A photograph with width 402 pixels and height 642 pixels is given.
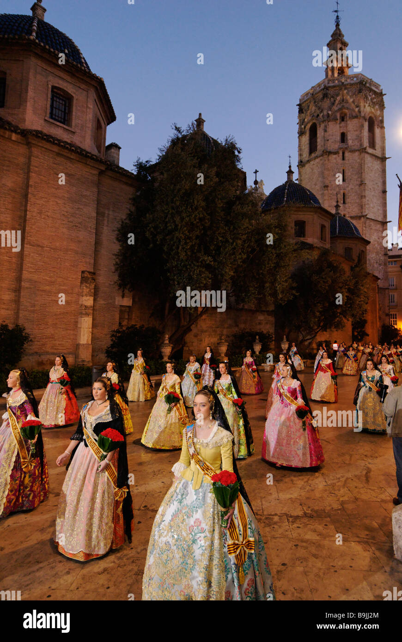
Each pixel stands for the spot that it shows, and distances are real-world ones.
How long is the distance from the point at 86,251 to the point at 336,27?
2434 inches

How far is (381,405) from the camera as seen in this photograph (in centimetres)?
894

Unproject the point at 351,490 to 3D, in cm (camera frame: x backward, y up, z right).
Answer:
(-553, -274, 244)

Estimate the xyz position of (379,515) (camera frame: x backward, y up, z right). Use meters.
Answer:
(-4.74, -2.69, 2.48)

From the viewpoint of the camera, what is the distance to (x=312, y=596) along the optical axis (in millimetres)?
3203

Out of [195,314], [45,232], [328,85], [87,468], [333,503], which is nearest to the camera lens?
[87,468]

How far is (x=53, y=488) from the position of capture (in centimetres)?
546

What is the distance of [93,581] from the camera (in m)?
3.33

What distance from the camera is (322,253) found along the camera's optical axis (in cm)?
2770

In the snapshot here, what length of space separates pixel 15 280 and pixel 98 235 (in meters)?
5.14

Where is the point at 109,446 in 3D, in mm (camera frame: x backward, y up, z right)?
(-3623, -1329, -972)

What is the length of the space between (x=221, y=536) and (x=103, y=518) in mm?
1639

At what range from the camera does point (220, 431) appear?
10.4ft

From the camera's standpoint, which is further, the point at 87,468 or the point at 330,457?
the point at 330,457

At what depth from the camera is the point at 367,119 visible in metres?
47.1

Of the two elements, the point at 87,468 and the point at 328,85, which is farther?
the point at 328,85

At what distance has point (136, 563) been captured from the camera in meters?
3.62

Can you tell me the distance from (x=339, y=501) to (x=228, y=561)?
3.20 metres

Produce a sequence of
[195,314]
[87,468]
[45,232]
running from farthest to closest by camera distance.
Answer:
1. [195,314]
2. [45,232]
3. [87,468]

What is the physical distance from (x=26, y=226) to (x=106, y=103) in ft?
35.4

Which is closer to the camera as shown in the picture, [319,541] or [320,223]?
[319,541]

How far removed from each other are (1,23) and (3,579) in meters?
23.1

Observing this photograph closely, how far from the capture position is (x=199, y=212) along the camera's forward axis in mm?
15555
